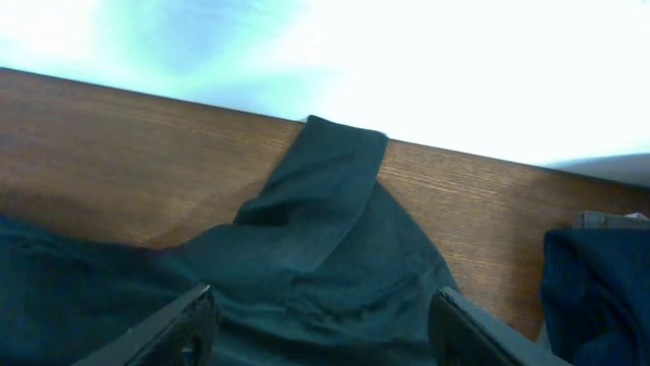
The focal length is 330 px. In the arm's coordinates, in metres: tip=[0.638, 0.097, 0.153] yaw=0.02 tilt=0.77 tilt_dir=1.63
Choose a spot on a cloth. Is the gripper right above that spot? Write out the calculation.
Cloth: pixel (323, 268)
Spot straight below the gripper: (331, 300)
Offset right in the picture ≈ -0.006 m
Offset up in the picture ≈ 0.022 m
Picture right, in the arm's axes = (cos(yaw), sin(yaw)) = (cos(0.02), sin(0.02)) = (1.000, 0.020)
Picture up, in the arm's axes = (-sin(yaw), cos(yaw)) = (-0.020, 1.000)
Move = offset right × picture right + offset up × picture up = -0.006 × (1.000, 0.020) + 0.022 × (-0.020, 1.000) = (-0.006, 0.022) m
Target = tip + move = (0.638, 0.097) + (-0.006, 0.022) = (0.632, 0.119) m
Length of the move = √((-0.006)² + 0.022²) = 0.023 m
Lined up (within 0.02 m)? 0.023 ≥ 0.02, so no
